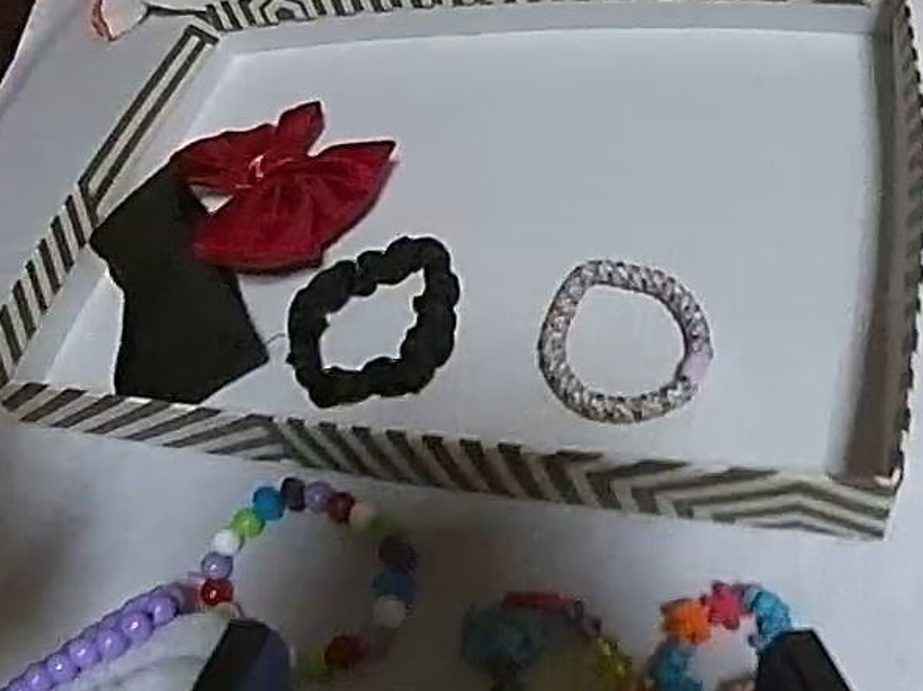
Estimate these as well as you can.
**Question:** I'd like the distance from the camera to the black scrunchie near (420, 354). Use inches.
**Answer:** 11.9 inches

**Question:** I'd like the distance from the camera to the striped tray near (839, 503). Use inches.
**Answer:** 9.0 inches

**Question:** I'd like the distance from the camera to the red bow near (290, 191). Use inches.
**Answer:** 13.7 inches

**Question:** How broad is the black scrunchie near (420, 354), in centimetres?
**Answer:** 5.9 centimetres

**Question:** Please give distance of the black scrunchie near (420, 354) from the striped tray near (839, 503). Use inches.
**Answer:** 5.5 inches

